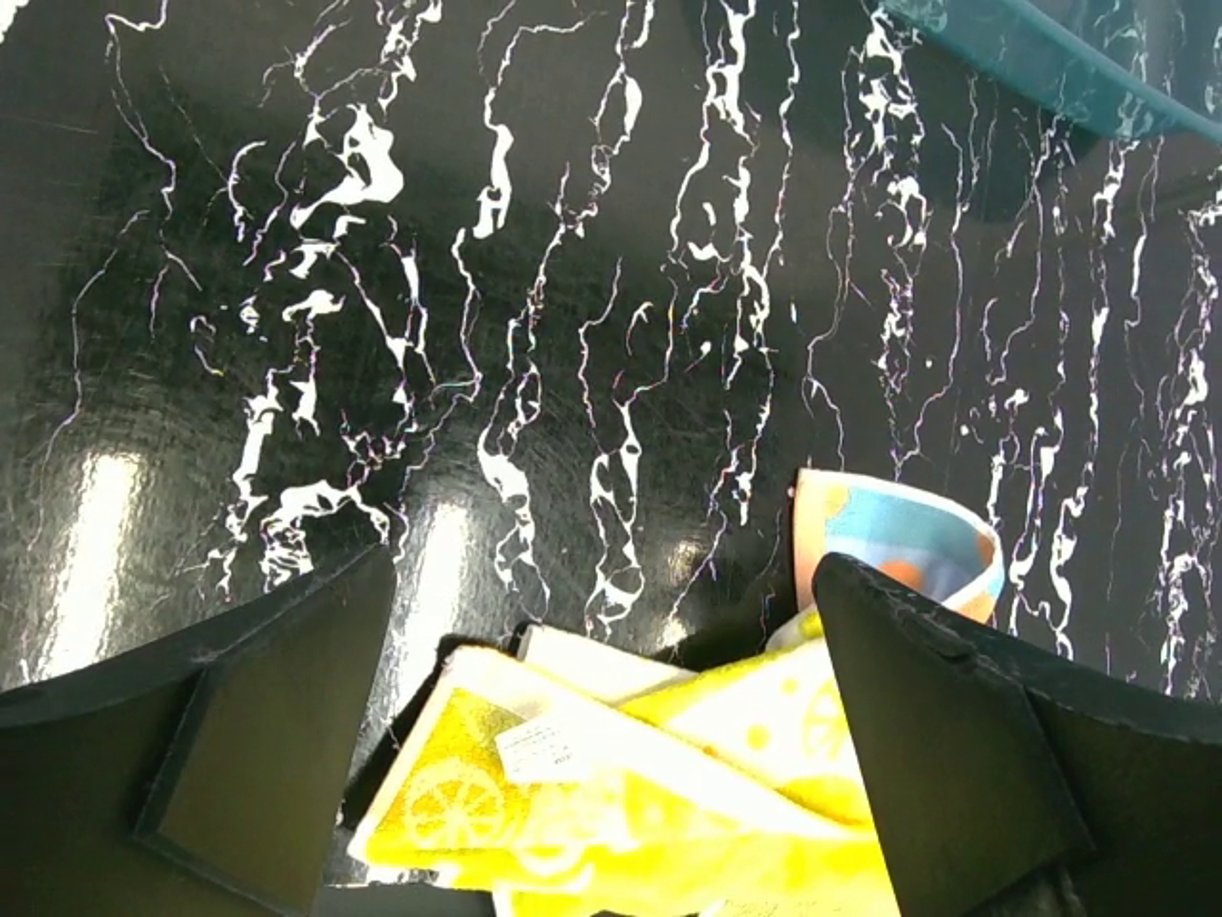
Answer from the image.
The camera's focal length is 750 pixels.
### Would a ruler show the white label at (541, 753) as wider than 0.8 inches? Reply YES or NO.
YES

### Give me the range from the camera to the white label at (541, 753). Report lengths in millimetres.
298 millimetres.

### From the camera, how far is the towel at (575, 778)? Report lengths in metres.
The camera is 0.305 metres from the towel at (575, 778).

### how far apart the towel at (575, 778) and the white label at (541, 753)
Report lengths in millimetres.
My estimate is 20 millimetres.

